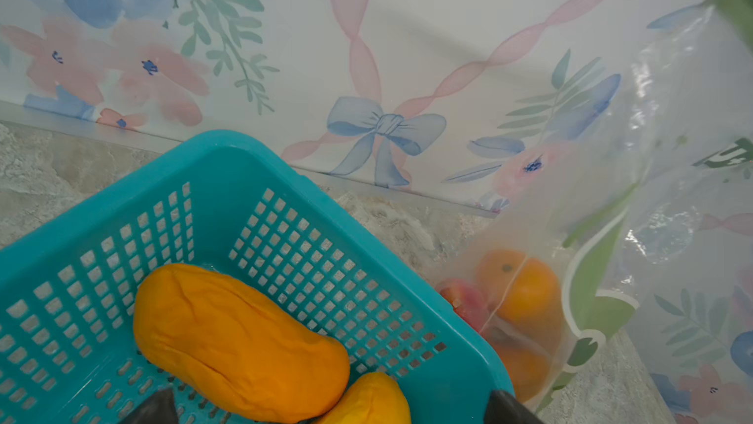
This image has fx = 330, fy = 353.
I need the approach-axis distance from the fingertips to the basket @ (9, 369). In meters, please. 0.046m.
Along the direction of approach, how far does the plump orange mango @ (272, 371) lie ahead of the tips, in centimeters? 8.3cm or so.
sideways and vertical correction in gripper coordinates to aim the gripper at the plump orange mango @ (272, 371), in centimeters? It's 3.8cm left and 8.9cm down.
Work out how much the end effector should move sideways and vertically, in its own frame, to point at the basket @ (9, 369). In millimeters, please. Shift 152mm left and 43mm down.
